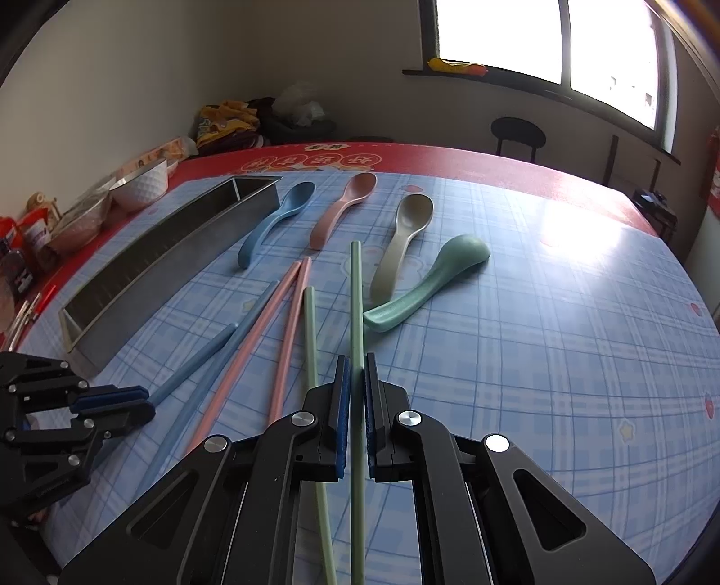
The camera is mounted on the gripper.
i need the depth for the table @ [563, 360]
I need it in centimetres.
Close to 14.4 centimetres.
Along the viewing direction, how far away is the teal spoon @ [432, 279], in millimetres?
Estimated at 197 millimetres.
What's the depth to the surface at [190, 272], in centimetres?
23.0 centimetres.
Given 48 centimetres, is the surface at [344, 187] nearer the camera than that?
Yes.
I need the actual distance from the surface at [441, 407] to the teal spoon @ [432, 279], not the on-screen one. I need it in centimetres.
Best guess: 9.5 centimetres.
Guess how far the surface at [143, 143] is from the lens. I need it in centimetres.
65.1 centimetres or so.
